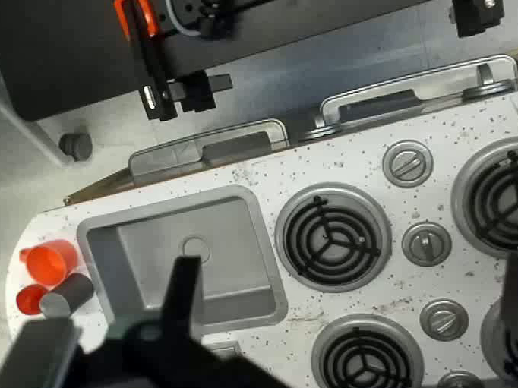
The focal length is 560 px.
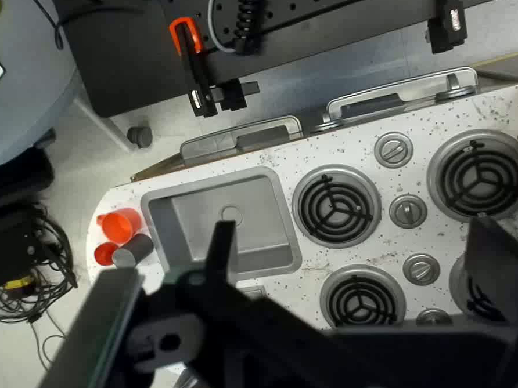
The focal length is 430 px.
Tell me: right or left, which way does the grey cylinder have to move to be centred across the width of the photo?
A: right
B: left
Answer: A
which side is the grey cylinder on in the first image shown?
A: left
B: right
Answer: A
